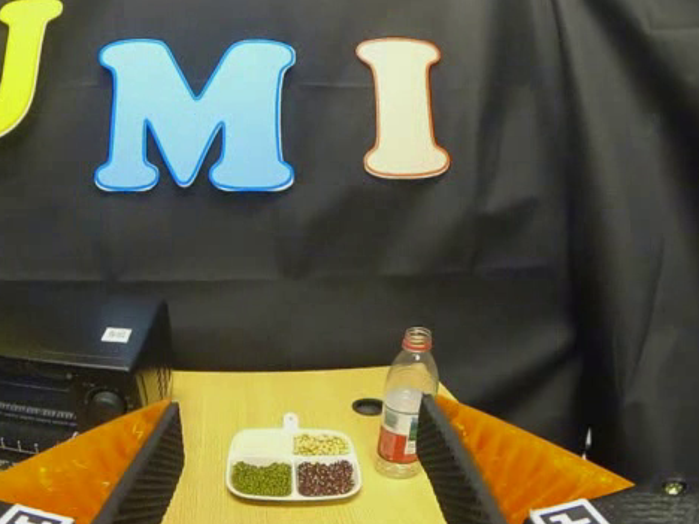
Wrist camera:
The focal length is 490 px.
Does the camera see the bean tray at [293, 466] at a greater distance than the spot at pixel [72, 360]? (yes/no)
yes
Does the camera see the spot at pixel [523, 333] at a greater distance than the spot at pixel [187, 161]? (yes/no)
yes
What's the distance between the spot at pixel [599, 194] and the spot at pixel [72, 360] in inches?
34.2
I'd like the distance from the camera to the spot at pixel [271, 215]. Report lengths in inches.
31.4
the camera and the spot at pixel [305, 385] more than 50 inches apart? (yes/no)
no
